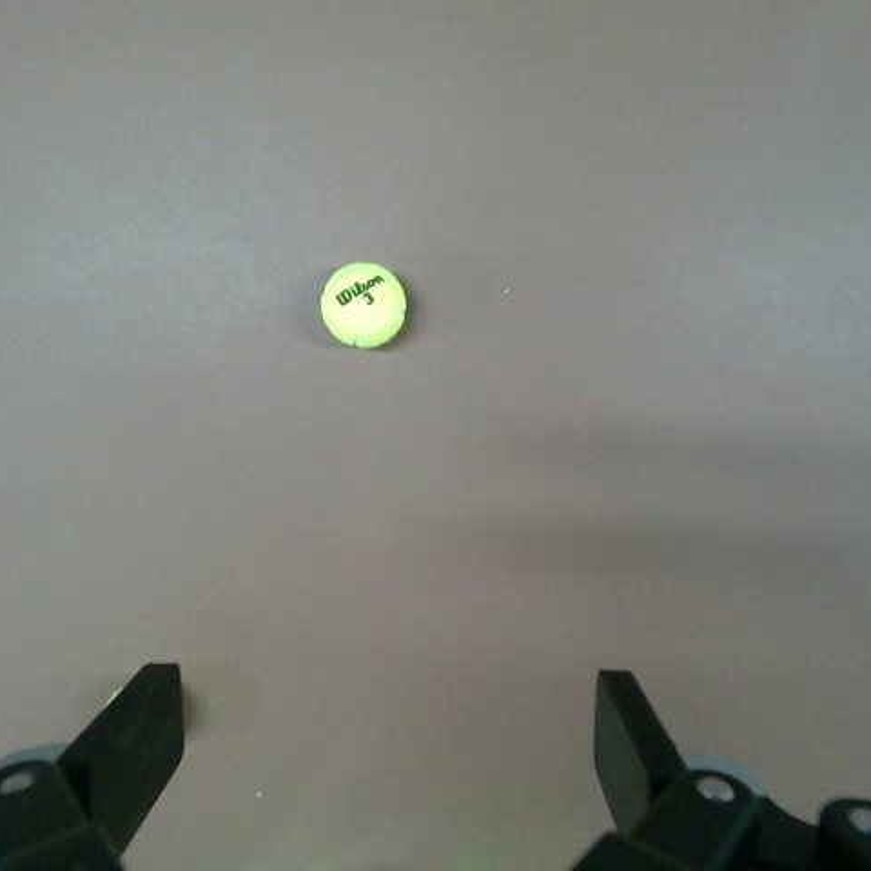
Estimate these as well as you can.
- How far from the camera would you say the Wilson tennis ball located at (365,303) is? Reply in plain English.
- Its depth is about 554 mm.
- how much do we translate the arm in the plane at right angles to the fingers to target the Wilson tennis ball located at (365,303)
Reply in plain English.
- Shift 44 mm to the left and 137 mm up.
